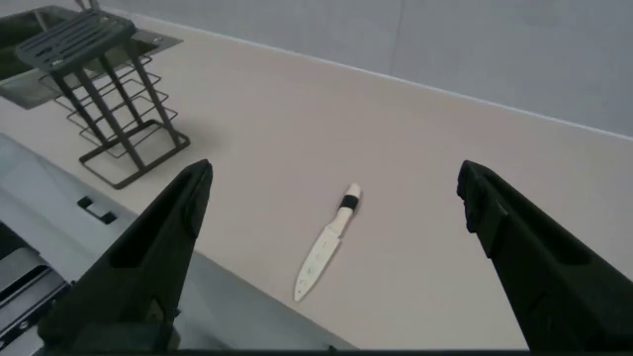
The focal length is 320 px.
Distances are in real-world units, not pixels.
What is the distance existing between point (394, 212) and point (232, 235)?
22.8 centimetres

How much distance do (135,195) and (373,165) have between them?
1.233 ft

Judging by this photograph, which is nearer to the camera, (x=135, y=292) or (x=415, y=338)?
(x=135, y=292)

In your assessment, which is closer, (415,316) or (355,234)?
(415,316)

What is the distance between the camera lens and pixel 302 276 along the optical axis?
399mm

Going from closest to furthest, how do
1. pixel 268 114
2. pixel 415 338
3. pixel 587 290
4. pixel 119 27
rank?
pixel 587 290
pixel 415 338
pixel 119 27
pixel 268 114

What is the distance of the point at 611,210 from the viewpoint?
0.45 metres

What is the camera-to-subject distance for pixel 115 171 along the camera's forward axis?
539 mm

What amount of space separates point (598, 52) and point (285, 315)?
65.3 cm

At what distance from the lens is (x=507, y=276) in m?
0.09

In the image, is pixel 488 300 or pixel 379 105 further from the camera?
pixel 379 105

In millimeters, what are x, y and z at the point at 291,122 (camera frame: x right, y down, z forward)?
(-42, -98, 598)

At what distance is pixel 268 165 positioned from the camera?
0.53 metres

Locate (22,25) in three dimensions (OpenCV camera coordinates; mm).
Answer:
(-947, -486, 1056)

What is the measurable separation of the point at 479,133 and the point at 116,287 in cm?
59.3

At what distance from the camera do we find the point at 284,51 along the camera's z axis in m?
0.78

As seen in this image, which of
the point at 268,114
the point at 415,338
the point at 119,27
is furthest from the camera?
the point at 268,114

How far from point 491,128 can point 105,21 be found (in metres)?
0.61

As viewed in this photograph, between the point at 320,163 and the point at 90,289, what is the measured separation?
1.524 ft

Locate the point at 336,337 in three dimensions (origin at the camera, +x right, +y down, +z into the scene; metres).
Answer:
(0.025, 0.181, 0.359)

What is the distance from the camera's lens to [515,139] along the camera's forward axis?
21.29 inches

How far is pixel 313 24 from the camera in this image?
2.628 ft

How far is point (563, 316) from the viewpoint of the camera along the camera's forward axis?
7.0 cm
